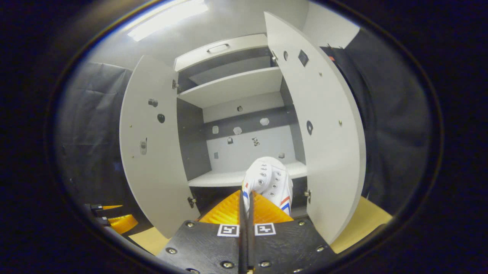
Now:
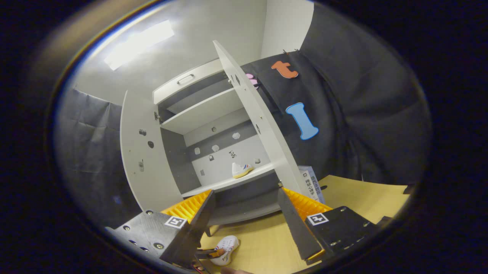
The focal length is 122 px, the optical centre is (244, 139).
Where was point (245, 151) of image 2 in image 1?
[271, 141]
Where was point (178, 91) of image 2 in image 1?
[207, 60]
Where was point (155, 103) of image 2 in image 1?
[176, 70]
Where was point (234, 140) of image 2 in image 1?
[261, 127]
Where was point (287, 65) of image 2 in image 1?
[332, 60]
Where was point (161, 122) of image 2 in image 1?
[178, 92]
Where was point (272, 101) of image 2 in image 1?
hidden
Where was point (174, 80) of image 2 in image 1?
[204, 47]
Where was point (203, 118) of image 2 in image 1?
[231, 95]
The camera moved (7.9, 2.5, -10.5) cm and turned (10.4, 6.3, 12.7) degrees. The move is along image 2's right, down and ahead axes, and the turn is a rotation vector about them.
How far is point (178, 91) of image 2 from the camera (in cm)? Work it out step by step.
In image 1: (207, 60)
Lens distortion: too large to triangulate
Estimated depth: about 60.7 cm
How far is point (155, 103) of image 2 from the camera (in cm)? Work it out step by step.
In image 1: (176, 70)
Lens distortion: too large to triangulate
Estimated depth: about 58.9 cm
